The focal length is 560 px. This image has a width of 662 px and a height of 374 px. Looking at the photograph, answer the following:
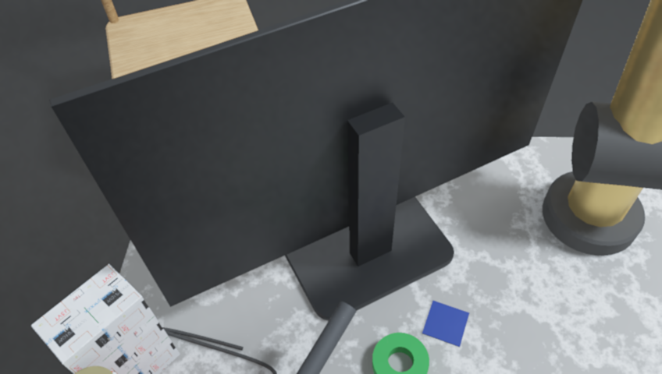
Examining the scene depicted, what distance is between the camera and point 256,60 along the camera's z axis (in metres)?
0.474

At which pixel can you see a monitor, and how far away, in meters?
[317,140], 0.587 meters

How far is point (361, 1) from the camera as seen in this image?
482 mm

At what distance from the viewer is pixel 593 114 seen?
0.688 metres

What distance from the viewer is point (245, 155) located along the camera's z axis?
1.810ft

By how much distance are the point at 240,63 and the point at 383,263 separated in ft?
1.346

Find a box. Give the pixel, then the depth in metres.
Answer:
(107, 329), 0.578 metres

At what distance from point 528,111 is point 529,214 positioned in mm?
173

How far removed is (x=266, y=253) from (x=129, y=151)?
0.264 metres

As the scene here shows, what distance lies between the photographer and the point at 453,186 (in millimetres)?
877

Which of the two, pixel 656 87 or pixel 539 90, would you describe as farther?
pixel 539 90

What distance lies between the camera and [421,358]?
2.268 ft

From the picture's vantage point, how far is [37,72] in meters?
2.301

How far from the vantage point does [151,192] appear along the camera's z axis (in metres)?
0.527

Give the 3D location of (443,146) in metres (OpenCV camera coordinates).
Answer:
(0.143, -0.051, 0.713)

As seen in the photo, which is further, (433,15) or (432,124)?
(432,124)

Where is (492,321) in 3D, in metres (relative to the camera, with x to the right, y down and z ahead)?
(0.214, 0.178, 0.738)

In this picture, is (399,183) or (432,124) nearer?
(432,124)

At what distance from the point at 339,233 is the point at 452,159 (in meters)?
0.196
